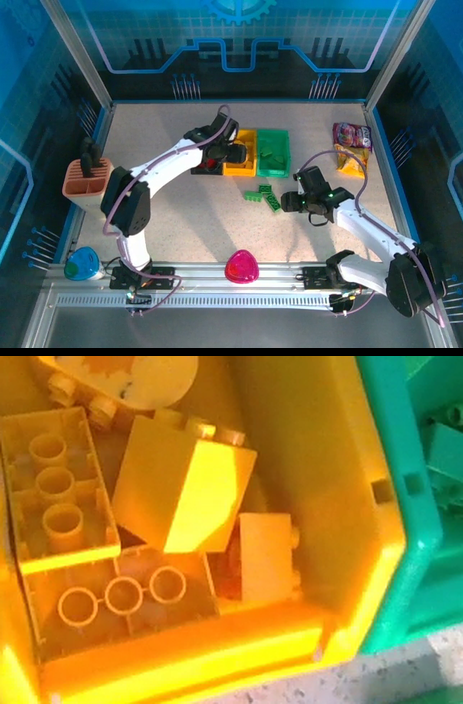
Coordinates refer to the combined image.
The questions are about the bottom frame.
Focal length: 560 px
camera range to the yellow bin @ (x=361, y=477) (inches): 6
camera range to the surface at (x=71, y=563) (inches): 7
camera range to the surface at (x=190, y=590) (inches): 8
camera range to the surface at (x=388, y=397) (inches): 7
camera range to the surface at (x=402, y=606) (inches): 7
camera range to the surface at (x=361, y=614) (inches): 7
